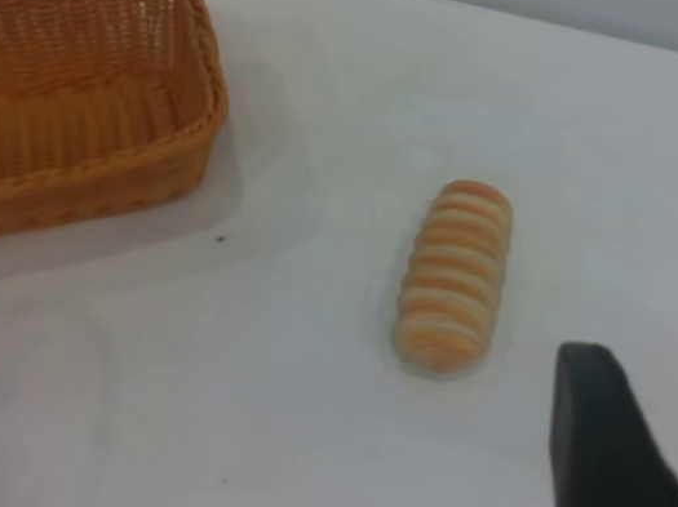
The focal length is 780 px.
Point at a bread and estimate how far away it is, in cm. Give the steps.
Position in the image: (456, 276)
Edge pixels: (405, 269), (502, 285)
Span in pixels = √((502 - 405)² + (285 - 269)²) = 98 px
Actual span ≈ 6.5 cm
Distance from the camera = focal length · actual span / span in pixels = 780 · 6.5 / 98 = 51.7 cm
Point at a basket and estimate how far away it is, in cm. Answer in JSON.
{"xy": [98, 179], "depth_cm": 49.9}
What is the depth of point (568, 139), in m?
0.647
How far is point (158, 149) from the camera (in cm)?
49.5
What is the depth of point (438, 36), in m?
0.722
